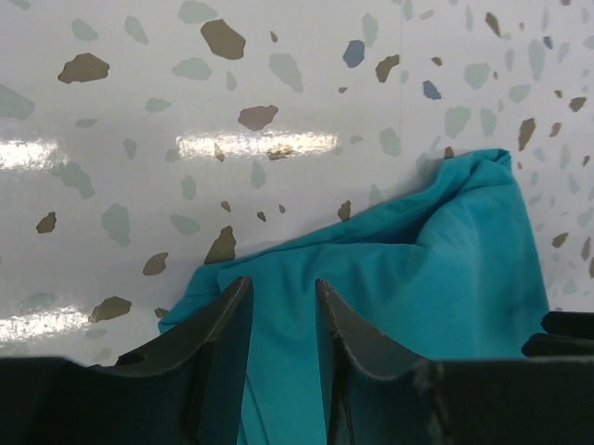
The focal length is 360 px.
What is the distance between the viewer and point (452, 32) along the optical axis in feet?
0.716

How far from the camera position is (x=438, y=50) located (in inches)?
8.52

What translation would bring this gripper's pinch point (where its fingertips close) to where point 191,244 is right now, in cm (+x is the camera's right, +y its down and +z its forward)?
(-4.7, -1.5, 3.1)

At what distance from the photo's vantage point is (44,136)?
0.487 feet

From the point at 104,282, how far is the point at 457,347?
0.176m

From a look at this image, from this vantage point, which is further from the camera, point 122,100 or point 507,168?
point 507,168

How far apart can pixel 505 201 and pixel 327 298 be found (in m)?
0.163

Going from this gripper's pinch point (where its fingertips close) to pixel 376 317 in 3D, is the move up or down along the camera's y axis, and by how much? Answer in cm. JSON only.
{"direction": "down", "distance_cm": 1.9}

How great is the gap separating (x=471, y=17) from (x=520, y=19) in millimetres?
43

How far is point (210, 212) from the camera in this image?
0.592ft

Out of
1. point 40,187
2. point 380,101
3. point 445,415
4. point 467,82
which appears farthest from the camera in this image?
point 467,82

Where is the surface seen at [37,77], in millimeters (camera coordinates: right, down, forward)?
(-107, -60, 144)

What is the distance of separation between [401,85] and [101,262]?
18.5 cm

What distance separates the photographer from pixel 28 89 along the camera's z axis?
0.144 meters

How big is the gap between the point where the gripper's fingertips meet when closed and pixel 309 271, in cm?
3.5

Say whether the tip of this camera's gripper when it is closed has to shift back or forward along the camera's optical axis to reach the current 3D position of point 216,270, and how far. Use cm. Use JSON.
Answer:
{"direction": "forward", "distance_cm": 3.3}

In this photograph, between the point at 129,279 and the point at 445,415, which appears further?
the point at 129,279

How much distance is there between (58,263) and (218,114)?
99 mm

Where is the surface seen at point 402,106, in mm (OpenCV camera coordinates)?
(59, -71, 213)

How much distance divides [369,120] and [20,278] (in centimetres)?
18.7

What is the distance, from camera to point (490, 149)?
0.243m

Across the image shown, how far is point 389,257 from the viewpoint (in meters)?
0.176

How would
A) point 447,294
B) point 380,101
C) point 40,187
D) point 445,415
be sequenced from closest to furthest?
point 445,415, point 40,187, point 447,294, point 380,101

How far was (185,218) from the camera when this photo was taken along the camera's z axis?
17.6 cm

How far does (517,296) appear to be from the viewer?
235 mm

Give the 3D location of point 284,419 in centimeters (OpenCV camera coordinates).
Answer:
(-1.0, 10.2, 18.8)
